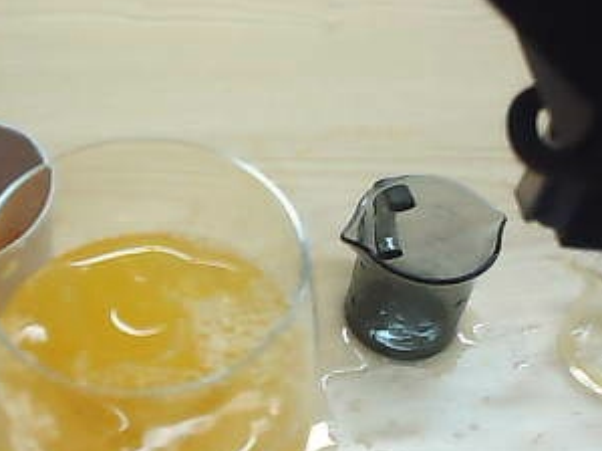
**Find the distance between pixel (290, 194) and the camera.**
18.2 in

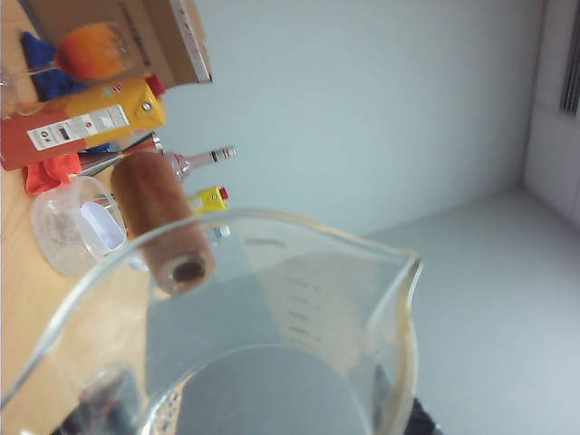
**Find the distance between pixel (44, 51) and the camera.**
31.4 in

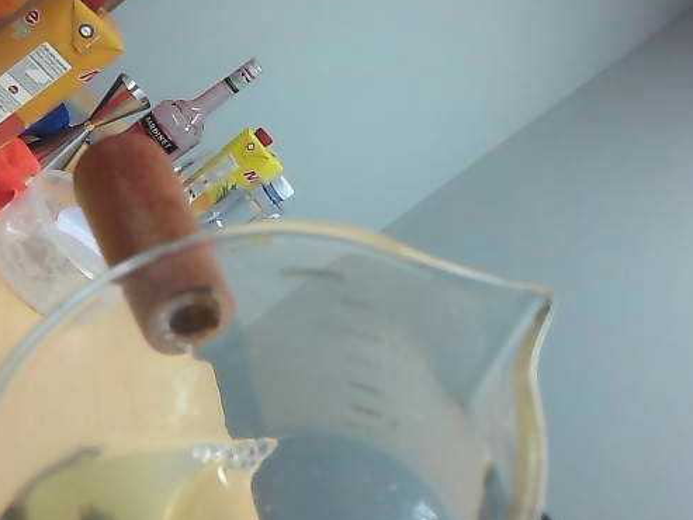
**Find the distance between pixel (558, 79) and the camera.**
90.0 in

